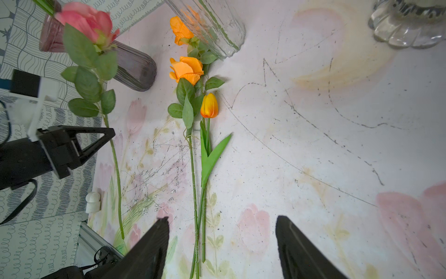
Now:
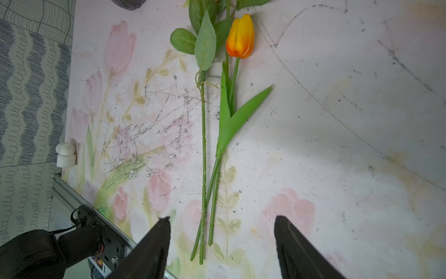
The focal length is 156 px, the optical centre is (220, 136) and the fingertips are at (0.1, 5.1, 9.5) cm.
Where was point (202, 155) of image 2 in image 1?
[192, 187]
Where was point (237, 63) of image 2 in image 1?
[209, 120]
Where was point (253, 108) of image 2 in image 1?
[222, 149]
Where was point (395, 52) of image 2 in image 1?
[294, 106]
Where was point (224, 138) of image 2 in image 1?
[206, 172]
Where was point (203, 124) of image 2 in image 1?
[192, 164]
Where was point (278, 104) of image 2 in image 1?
[237, 145]
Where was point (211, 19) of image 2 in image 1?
[190, 98]
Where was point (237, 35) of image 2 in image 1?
[205, 106]
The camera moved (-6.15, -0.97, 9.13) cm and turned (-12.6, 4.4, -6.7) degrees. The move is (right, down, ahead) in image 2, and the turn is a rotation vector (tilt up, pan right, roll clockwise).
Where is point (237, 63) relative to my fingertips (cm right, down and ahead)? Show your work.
In image 1: (209, 120)
Lens distortion: small
With the camera's turn undone = (209, 120) rotated by (12.6, -4.4, 6.7) degrees = (200, 82)
Disparity in x = 200 - 237 = -37 px
Pixels from centre = 200 - 220 = -20 px
Depth = (focal length * move right - pixels from centre * move ahead) / disparity = (156 * (-6.15) - (-20) * 9.13) / (-37) = (-959.4 - (-182.6)) / (-37) = -776.8 / (-37) = 21.0 cm
Right of the camera: about 2.3 cm
Down from the camera: about -9.1 cm
Offset = (right, down, depth) - fingertips = (2.3, -9.1, 21.0) - (0.1, 5.1, 9.5) = (2.2, -14.2, 11.5) cm
Is that point where the fingertips would close? no
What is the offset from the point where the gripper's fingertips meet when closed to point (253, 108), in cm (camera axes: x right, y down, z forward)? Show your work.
In image 1: (222, 149)
Lens distortion: small
With the camera's turn undone = (222, 149) rotated by (12.6, -4.4, 6.7) degrees = (210, 114)
Disparity in x = 210 - 253 = -43 px
Pixels from centre = 210 - 220 = -10 px
Depth = (focal length * move right - pixels from centre * move ahead) / disparity = (156 * (-6.15) - (-10) * 9.13) / (-43) = (-959.4 - (-91.3)) / (-43) = -868.1 / (-43) = 20.2 cm
Right of the camera: about 4.3 cm
Down from the camera: about -3.3 cm
Offset = (right, down, depth) - fingertips = (4.3, -3.3, 20.2) - (0.1, 5.1, 9.5) = (4.2, -8.4, 10.7) cm
Is that point where the fingertips would close? no
